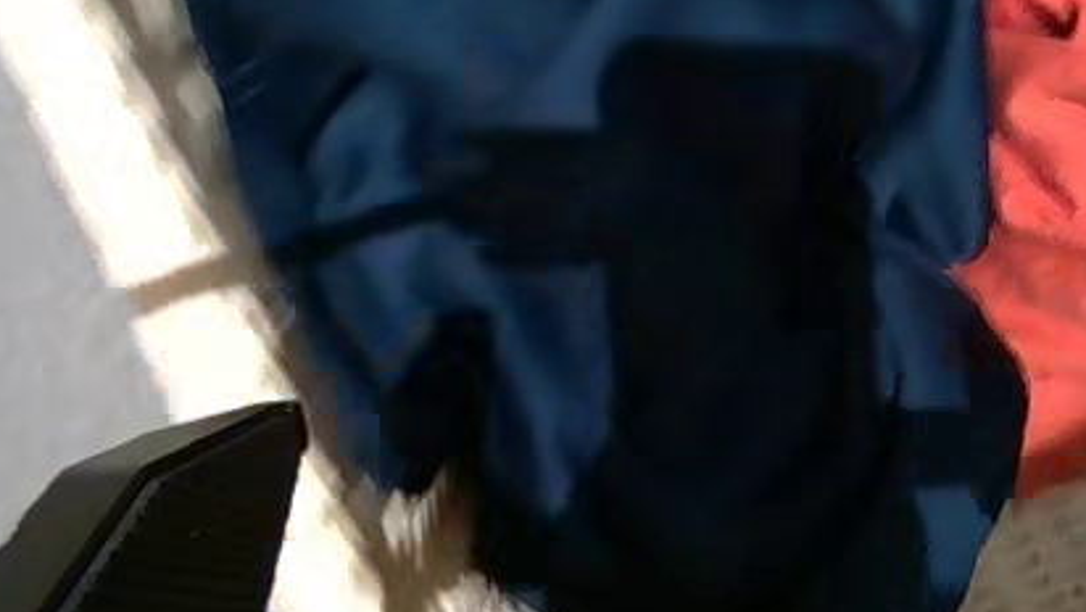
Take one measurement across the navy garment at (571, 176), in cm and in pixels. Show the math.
Actual span ≈ 13.4 cm
Opposite edges: (254, 211), (985, 131)
Span in the image = √((985 - 254)² + (211 - 131)²) = 735 px
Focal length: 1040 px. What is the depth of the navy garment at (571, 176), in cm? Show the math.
Depth = focal length · actual span / span in the image = 1040 · 13.4 / 735 = 19.0 cm
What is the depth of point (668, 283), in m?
0.191
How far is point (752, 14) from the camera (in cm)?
17.8
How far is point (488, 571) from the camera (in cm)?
20.5
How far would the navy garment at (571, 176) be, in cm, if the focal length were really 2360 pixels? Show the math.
Depth = focal length · actual span / span in the image = 2360 · 13.4 / 735 = 43.0 cm
